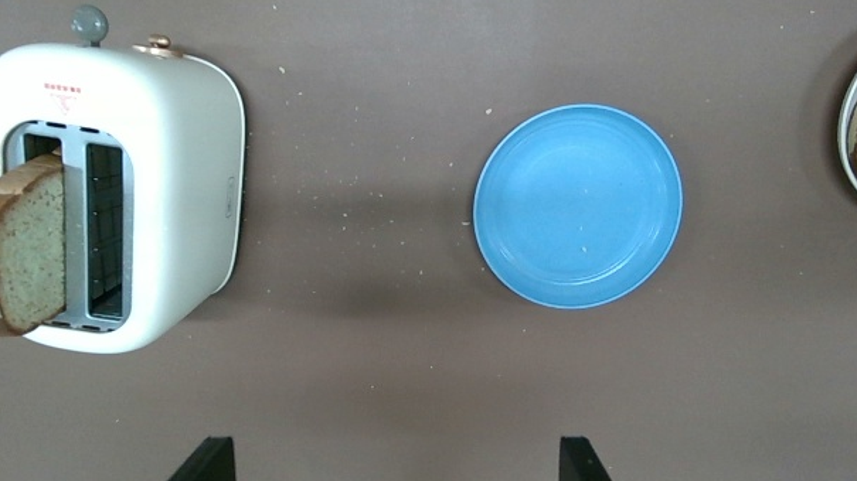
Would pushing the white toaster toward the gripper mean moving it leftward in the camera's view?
No.
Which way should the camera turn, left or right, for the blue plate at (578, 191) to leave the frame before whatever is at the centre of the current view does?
Left.
